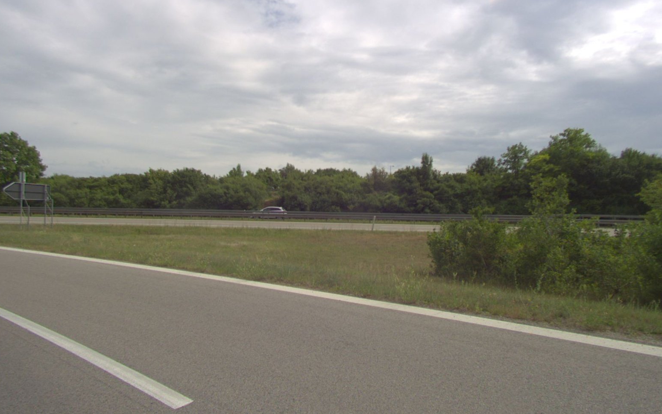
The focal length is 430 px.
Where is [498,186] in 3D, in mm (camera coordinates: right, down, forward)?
(22639, -2793, 58946)

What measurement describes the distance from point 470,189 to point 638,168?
2011cm

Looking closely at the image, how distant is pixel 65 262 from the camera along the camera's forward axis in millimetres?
11090

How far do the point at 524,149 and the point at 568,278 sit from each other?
52515 millimetres

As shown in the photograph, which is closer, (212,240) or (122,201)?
(212,240)

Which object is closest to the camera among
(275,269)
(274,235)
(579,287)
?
(275,269)

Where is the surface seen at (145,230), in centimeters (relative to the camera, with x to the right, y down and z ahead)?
(-1214, 146, 2729)

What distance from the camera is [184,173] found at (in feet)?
205

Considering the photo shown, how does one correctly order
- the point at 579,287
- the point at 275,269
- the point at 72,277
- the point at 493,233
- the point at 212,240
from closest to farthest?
the point at 72,277
the point at 275,269
the point at 579,287
the point at 493,233
the point at 212,240

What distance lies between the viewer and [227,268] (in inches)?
363

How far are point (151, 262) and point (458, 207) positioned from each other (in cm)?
5056

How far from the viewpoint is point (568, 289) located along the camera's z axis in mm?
11546

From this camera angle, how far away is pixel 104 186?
62.5 meters

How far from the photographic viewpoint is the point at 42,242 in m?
17.0

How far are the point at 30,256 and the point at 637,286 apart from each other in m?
16.3

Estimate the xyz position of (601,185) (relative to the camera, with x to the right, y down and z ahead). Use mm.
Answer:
(34468, -2651, 56177)

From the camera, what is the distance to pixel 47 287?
7579 mm

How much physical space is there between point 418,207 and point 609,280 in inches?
1732

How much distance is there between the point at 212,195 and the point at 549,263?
51.5 m

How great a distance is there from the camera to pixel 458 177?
62086 millimetres

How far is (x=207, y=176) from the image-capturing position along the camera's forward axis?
66.3m

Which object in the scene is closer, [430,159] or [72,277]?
[72,277]
